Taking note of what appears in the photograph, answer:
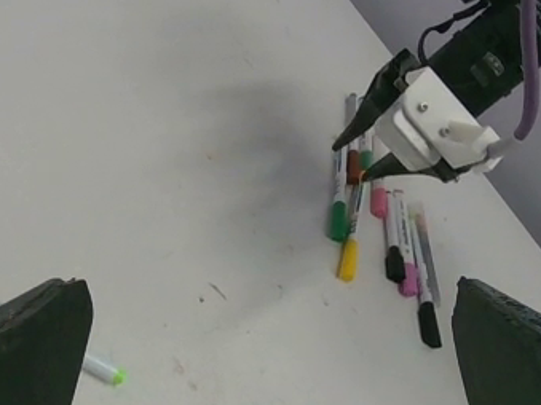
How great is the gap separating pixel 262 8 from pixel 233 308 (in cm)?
38.4

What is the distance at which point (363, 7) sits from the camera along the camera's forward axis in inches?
33.68

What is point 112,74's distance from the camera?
478 millimetres

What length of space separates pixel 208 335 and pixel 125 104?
18.6 centimetres

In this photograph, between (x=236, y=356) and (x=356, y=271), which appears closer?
(x=236, y=356)

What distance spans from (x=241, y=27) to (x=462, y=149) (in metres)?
0.328

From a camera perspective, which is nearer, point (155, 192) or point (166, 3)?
point (155, 192)

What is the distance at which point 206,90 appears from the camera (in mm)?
539

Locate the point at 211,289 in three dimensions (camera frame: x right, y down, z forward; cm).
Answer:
(-3.9, 5.8, 41.7)

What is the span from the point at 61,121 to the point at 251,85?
0.694ft

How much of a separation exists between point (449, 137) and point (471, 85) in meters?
0.074

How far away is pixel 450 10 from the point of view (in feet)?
2.647

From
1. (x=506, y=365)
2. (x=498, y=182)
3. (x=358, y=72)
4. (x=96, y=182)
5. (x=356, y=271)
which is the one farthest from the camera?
(x=498, y=182)

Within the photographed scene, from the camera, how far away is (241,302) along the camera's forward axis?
16.81 inches

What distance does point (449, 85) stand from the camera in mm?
433

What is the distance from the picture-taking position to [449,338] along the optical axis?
54.3 cm

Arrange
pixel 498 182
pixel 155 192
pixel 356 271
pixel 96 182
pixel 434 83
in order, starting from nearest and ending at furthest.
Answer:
pixel 434 83, pixel 96 182, pixel 155 192, pixel 356 271, pixel 498 182

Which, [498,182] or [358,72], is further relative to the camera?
[498,182]

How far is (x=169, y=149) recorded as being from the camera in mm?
470

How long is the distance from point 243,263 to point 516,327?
0.346 meters

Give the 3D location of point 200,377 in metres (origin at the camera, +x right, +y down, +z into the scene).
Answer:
(-0.042, 0.105, 0.374)

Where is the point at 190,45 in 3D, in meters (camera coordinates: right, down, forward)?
(-0.071, -0.140, 0.561)

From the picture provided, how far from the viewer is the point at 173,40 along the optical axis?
549 millimetres
